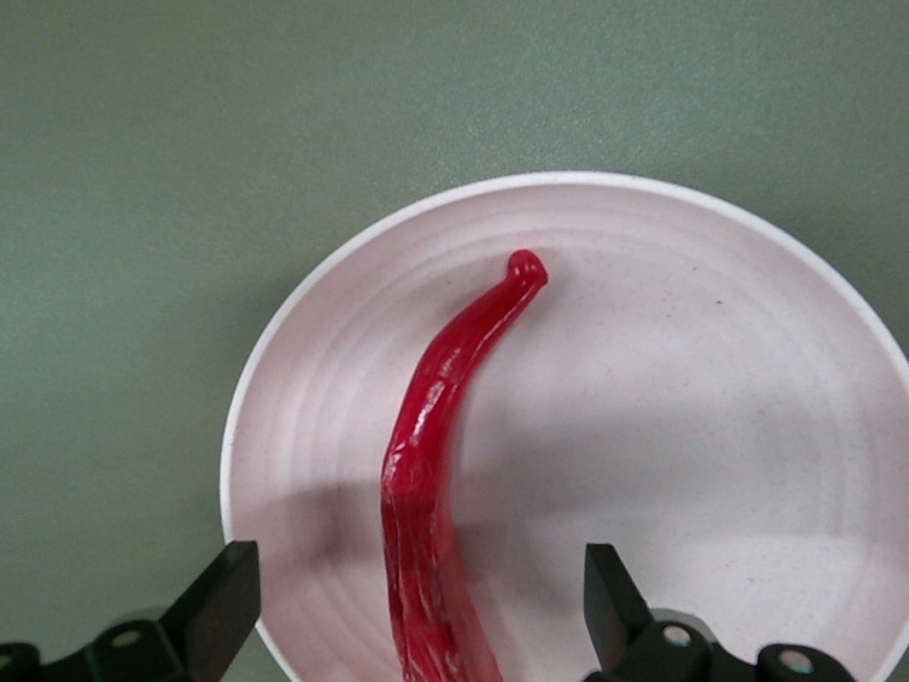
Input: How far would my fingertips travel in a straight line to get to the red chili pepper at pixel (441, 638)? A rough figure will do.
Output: 2 centimeters, roughly.
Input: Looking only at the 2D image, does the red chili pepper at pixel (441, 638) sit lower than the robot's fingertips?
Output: Yes.
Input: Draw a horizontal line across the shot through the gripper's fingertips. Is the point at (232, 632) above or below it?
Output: The point at (232, 632) appears below the gripper's fingertips in the shot.
